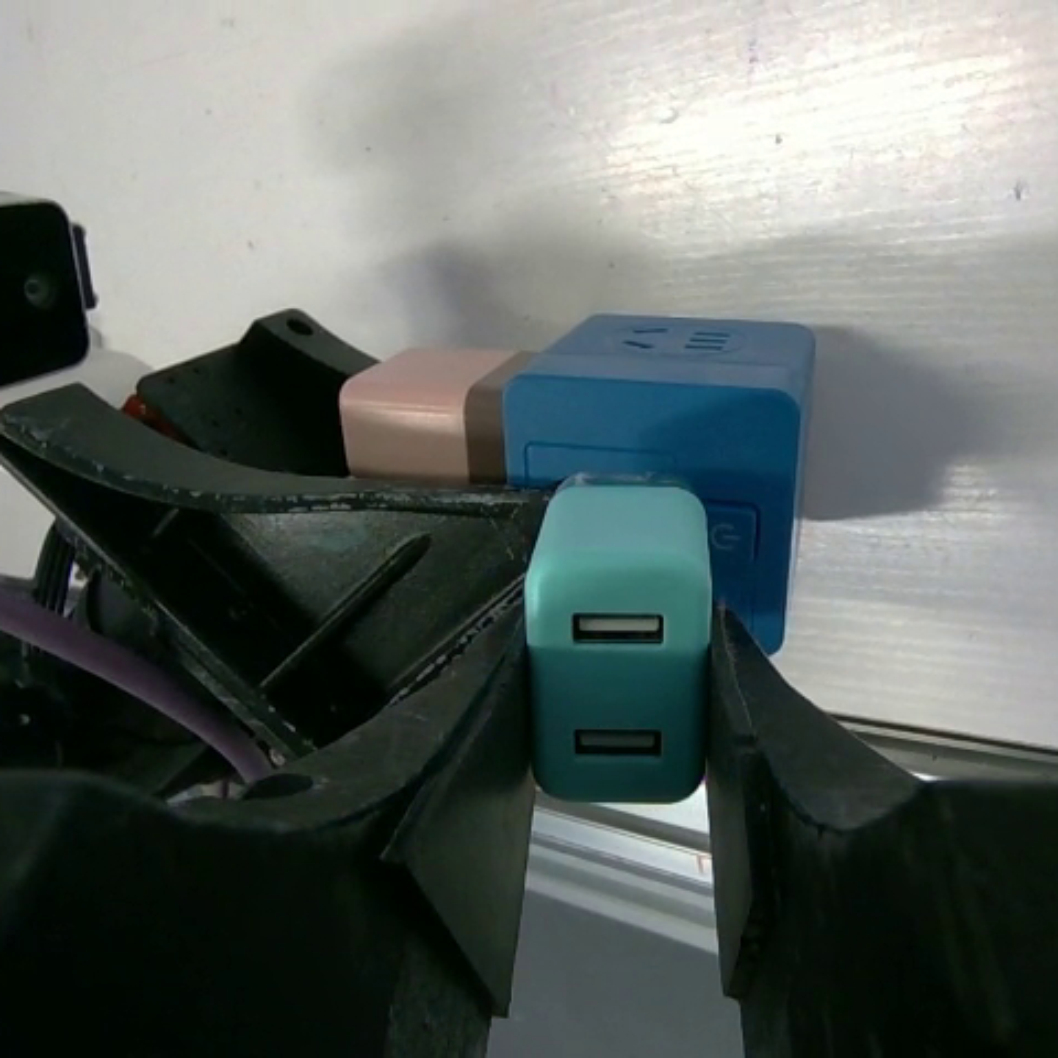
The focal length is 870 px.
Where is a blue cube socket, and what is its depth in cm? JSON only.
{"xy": [697, 402], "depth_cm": 16.3}
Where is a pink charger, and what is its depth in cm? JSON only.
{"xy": [424, 417], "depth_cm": 18.8}
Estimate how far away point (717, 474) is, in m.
0.17
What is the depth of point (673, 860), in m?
0.31
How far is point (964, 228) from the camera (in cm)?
19.9
